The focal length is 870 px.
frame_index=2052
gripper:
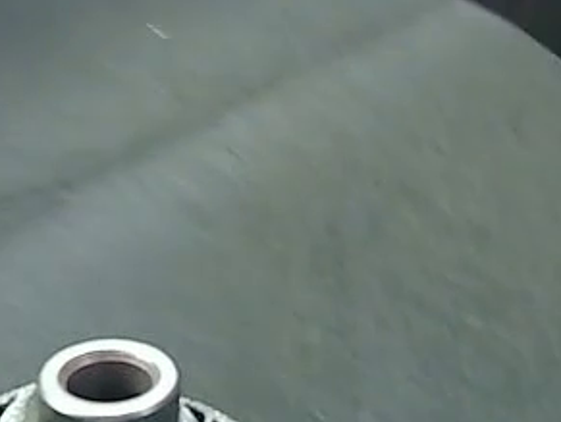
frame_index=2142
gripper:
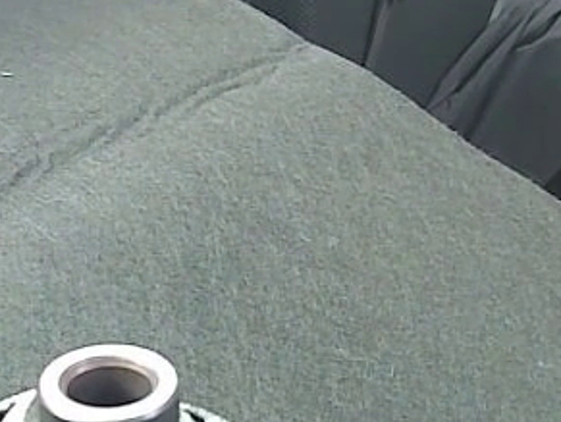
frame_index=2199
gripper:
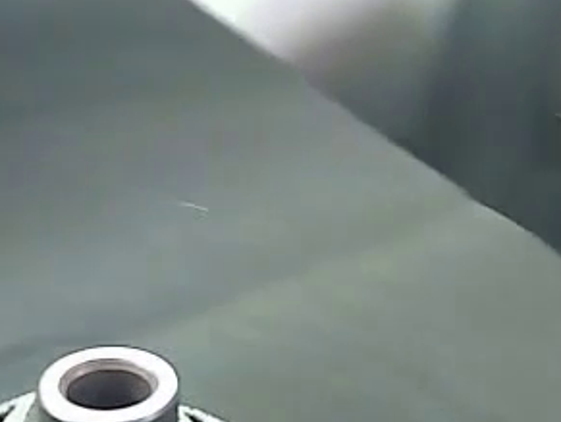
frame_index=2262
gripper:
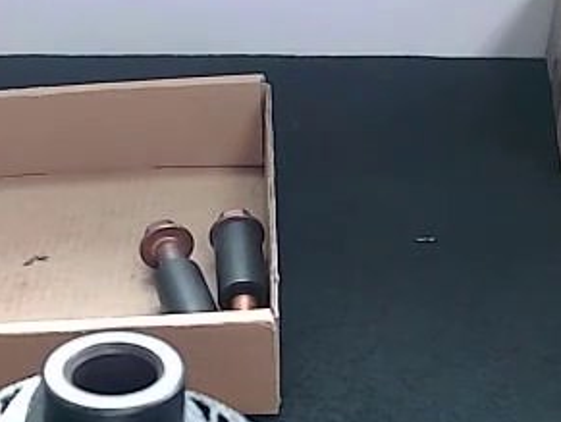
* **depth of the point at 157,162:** 38.2 cm.
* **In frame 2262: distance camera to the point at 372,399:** 28.8 cm.
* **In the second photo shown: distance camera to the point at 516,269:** 39.4 cm.
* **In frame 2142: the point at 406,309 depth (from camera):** 34.9 cm.
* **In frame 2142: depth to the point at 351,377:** 31.0 cm.
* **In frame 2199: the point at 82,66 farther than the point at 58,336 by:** 20.3 cm.
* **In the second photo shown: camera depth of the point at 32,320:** 27.4 cm.
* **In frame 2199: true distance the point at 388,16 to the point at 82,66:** 50.7 cm.
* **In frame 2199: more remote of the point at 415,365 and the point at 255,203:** The point at 255,203.
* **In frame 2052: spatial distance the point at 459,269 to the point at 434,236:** 1.7 cm.
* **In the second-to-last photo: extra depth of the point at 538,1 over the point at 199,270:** 45.8 cm.
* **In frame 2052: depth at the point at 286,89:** 40.4 cm.
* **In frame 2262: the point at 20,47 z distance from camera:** 49.7 cm.
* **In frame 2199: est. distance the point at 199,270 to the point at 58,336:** 9.1 cm.
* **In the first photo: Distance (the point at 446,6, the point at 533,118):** 9.2 cm.
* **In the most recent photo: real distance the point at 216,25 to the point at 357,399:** 25.9 cm.
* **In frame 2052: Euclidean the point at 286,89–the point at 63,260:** 15.2 cm.
